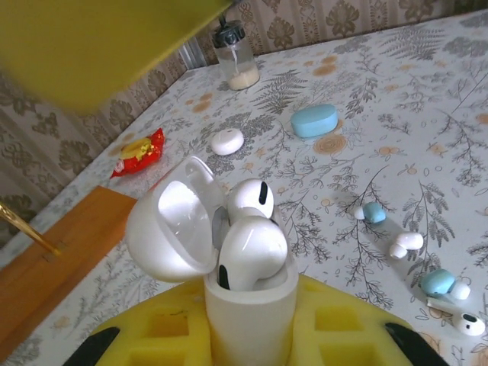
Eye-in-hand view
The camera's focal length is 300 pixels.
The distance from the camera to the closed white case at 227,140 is 0.415 meters.
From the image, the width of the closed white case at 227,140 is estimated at 0.047 meters.
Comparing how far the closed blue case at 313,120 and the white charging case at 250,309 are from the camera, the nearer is the white charging case.
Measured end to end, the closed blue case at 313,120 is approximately 0.057 meters.
